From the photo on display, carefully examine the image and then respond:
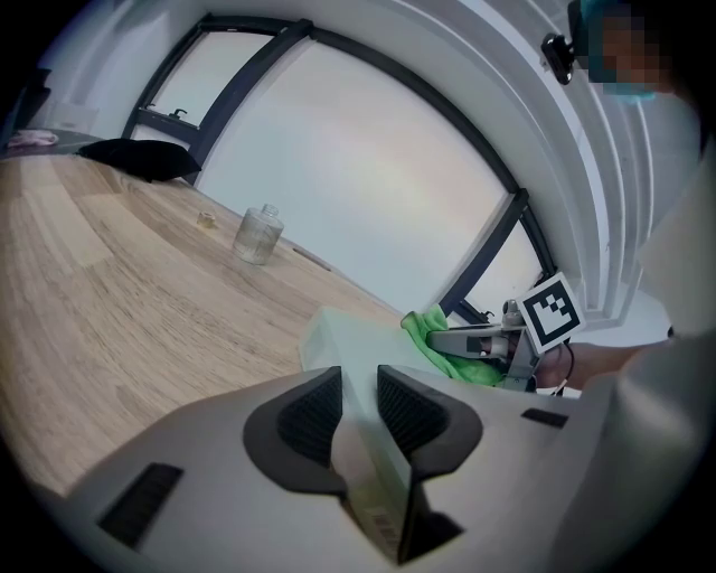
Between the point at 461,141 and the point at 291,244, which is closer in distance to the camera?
the point at 291,244

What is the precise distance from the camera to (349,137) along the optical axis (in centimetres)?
64.1

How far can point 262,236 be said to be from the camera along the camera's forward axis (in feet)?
0.777

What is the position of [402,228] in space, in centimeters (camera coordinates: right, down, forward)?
(22.9, -29.3, 82.6)

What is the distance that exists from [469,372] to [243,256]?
36.6 cm

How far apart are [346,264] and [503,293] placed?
116.6cm

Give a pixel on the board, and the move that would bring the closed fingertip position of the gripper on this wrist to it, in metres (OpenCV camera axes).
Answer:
[369, 347], offset (0.003, 0.003, 0.038)

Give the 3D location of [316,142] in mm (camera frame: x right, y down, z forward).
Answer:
(-194, -671, 639)

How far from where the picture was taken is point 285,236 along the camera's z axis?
2.592 ft

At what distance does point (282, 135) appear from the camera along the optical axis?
1.993ft

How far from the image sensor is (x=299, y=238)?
802 mm

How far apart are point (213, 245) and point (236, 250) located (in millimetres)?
39

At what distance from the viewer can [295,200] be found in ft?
2.407

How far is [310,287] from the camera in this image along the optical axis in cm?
31.4

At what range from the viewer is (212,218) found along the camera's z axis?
0.238 metres

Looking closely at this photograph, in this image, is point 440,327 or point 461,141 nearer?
point 440,327

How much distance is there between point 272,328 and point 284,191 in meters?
0.780

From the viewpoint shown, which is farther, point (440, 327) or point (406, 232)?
point (406, 232)
